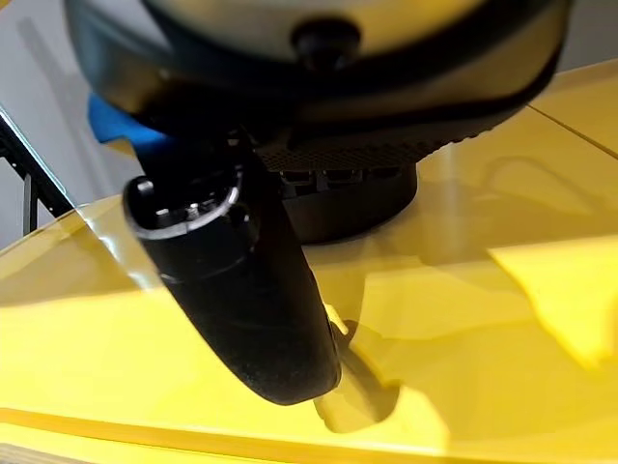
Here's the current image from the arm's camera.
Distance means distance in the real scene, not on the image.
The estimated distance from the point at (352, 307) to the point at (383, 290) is 0.7 inches.
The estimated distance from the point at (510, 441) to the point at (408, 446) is 1.1 inches.
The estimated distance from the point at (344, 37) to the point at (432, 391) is 4.1 inches.
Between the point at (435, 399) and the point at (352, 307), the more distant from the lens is the point at (352, 307).
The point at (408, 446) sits 3.4 inches from the camera.
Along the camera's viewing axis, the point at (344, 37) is 1.7 inches out.
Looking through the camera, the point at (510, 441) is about 3.2 inches away.
